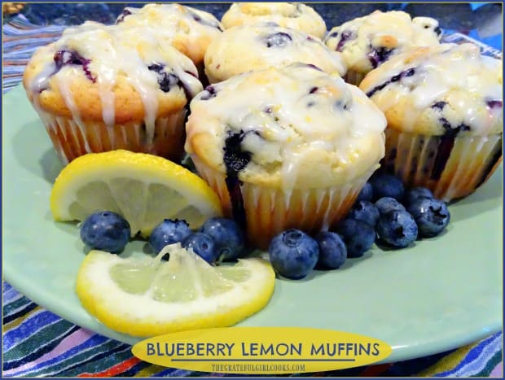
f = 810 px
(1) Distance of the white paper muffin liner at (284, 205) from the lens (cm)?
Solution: 29.0 centimeters
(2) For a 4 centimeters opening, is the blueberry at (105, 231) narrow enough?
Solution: Yes
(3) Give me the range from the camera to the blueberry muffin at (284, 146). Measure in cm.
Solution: 27.8 centimeters
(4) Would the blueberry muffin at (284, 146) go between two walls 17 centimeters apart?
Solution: Yes
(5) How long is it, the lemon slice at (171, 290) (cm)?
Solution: 6.2 centimeters
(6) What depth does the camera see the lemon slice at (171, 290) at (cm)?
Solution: 25.5 centimeters
